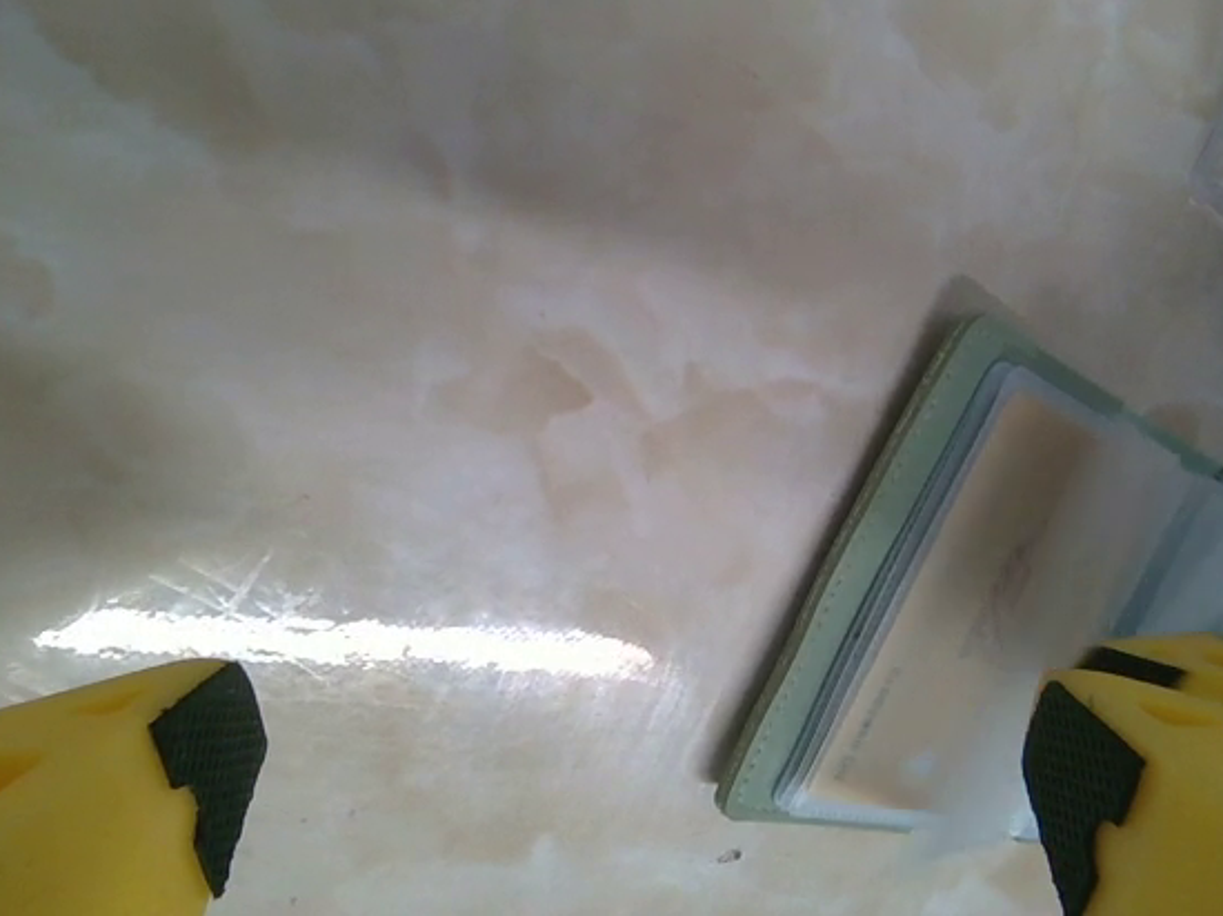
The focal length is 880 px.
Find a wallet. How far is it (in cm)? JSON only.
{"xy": [870, 605], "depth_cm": 16.2}
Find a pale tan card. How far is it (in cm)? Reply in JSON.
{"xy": [1010, 556], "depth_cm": 17.1}
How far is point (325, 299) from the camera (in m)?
0.112
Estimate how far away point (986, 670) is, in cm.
17.8
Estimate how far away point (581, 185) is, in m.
0.122
